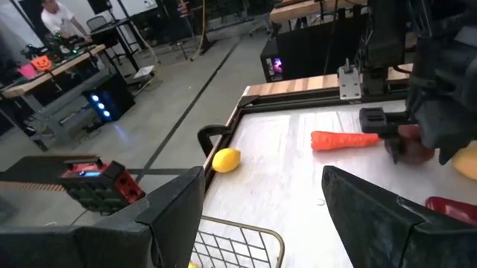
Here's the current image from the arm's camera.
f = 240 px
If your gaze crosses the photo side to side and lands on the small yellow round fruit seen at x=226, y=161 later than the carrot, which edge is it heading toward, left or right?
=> Left
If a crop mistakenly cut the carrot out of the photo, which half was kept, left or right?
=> Left
